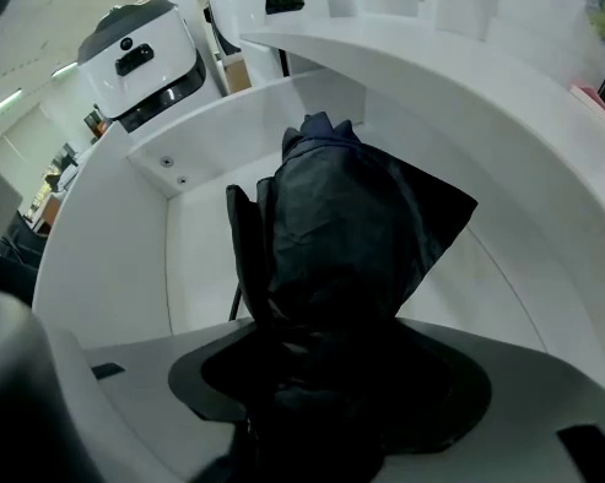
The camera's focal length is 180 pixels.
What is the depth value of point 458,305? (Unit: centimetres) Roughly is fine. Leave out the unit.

11

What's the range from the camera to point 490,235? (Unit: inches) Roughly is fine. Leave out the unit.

4

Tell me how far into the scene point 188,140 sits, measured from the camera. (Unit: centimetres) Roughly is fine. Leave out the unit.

16

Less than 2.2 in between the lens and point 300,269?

no

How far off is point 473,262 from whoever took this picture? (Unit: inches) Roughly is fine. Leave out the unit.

5

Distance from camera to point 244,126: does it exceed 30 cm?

no

